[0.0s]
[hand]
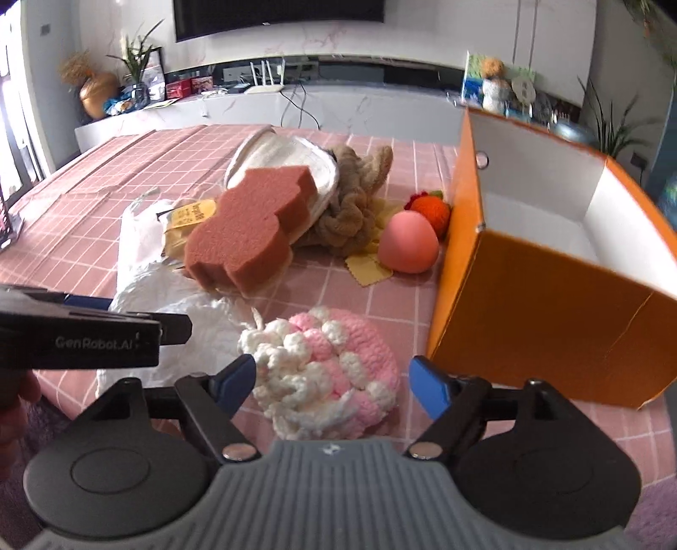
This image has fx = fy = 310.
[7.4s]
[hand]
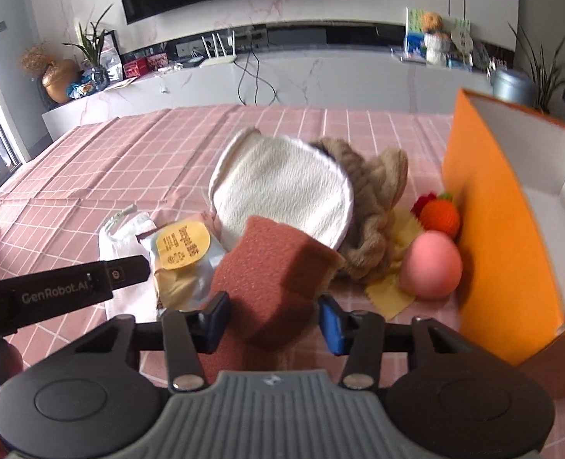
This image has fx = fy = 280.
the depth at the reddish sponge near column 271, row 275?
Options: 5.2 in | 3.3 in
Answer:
5.2 in
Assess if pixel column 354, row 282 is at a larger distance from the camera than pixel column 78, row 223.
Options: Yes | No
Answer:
No
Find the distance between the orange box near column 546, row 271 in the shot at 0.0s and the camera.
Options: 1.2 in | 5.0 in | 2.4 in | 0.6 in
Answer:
5.0 in
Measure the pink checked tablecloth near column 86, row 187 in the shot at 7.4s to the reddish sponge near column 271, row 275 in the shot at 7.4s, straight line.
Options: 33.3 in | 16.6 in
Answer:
16.6 in
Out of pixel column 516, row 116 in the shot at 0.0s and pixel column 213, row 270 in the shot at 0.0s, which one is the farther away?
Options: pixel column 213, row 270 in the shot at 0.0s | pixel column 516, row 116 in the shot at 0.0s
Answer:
pixel column 516, row 116 in the shot at 0.0s
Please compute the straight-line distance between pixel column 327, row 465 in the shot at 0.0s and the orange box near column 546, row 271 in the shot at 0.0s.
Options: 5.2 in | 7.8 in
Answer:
5.2 in
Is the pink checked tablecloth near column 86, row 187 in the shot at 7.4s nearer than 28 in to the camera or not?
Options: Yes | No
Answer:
Yes
